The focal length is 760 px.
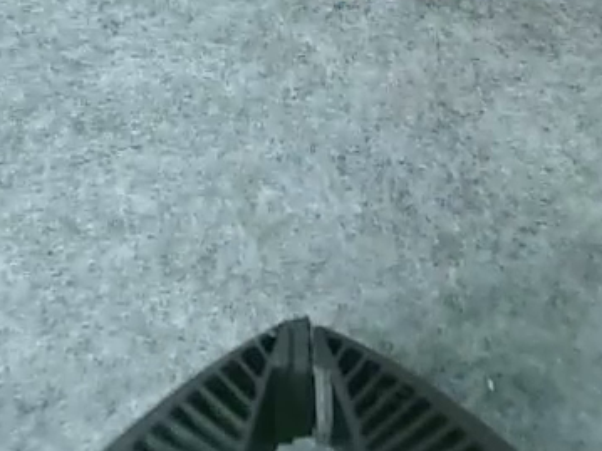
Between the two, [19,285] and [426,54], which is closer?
[19,285]

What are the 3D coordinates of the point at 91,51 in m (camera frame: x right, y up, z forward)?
(-0.063, 0.052, 0.233)

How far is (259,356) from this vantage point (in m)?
0.124

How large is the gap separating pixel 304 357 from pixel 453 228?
0.094m

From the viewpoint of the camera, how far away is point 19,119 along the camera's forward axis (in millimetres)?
220

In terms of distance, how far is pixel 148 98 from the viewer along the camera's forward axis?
225 millimetres

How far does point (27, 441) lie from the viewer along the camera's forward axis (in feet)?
0.582

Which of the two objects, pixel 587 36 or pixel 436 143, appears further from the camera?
pixel 587 36

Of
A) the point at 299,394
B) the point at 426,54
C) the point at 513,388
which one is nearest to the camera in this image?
the point at 299,394

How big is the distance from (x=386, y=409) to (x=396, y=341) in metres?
0.081

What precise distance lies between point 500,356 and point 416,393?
0.086 m

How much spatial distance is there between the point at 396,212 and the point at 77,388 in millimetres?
92

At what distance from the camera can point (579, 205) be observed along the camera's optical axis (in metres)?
0.209

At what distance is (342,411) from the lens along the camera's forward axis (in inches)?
4.27

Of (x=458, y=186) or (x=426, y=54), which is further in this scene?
(x=426, y=54)

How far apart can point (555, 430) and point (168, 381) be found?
9.3cm

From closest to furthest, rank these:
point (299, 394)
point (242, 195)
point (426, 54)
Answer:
point (299, 394)
point (242, 195)
point (426, 54)

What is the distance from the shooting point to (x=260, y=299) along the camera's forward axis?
194 mm

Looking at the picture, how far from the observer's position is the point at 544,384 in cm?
18.4

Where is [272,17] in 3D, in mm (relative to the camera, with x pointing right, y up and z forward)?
(-9, 66, 241)

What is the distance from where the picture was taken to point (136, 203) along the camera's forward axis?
0.208 meters

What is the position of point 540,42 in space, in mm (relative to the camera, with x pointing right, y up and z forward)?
(77, 59, 238)

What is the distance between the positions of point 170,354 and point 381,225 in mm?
64
